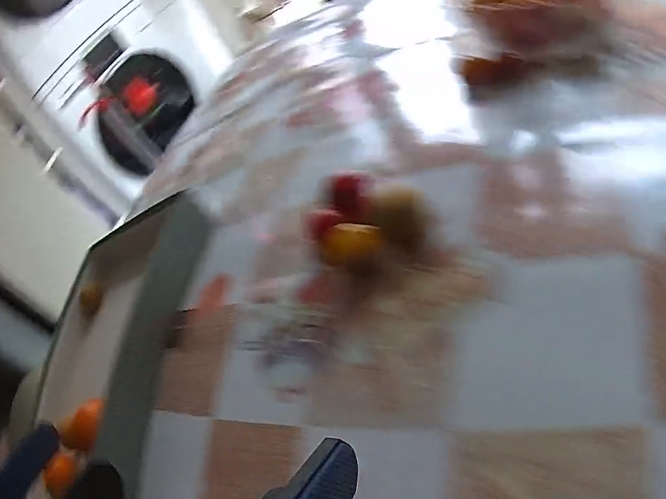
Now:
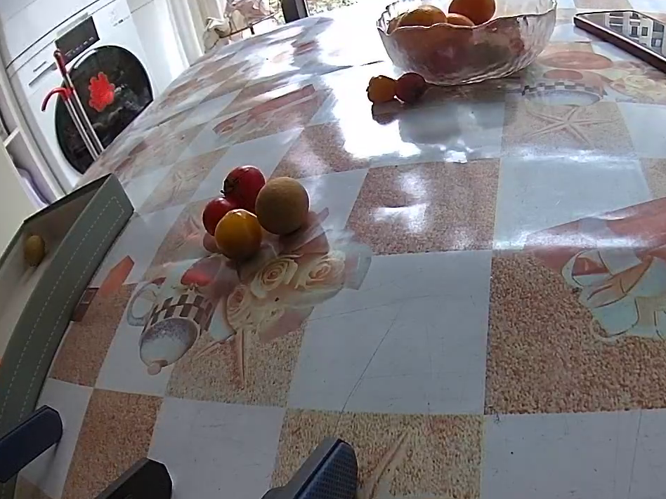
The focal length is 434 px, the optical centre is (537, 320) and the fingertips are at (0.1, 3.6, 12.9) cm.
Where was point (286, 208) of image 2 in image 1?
[403, 216]
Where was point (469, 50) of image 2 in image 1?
[555, 21]
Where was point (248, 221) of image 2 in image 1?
[373, 237]
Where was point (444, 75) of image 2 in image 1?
[528, 49]
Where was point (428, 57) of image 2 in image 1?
[511, 34]
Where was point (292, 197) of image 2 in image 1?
[406, 203]
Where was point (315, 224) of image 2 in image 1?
[434, 230]
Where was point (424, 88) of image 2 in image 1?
[513, 65]
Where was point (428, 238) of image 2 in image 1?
[559, 239]
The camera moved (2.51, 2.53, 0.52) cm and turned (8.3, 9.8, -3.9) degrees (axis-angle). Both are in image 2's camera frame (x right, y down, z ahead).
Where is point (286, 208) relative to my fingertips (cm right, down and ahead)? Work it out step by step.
In image 1: (403, 216)
Lens distortion: too large to triangulate
Depth by eye ≈ 15.8 cm
Right of the camera ≈ -10.7 cm
Down from the camera ≈ -4.8 cm
Offset = (right, down, depth) - fingertips = (-10.7, -4.8, 15.8) - (0.1, 3.6, 12.9) = (-10.8, -8.4, 2.9) cm
If I closed now, would that point be between the fingertips? no
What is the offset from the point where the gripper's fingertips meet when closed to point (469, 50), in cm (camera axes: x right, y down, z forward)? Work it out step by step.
In image 1: (555, 21)
Lens distortion: significant, but it mostly cancels in the depth
Without the rotation = (555, 21) rotated by (-8.3, -9.8, 3.9) degrees = (499, 104)
Shift in y = 104 - 50 = 54 px
Pixels from centre = 104 - 320 = -216 px
Depth = (focal length * move down - pixels from centre * move ahead) / shift = (434 * 2.53 - (-216) * 0.52) / 54 = (1098.02 - (-112.32)) / 54 = 1210.34 / 54 = 22.4 cm
Right of the camera ≈ -4.1 cm
Down from the camera ≈ -16.5 cm
Offset = (right, down, depth) - fingertips = (-4.1, -16.5, 22.4) - (0.1, 3.6, 12.9) = (-4.2, -20.1, 9.5) cm
If I closed now, would that point be between the fingertips? no
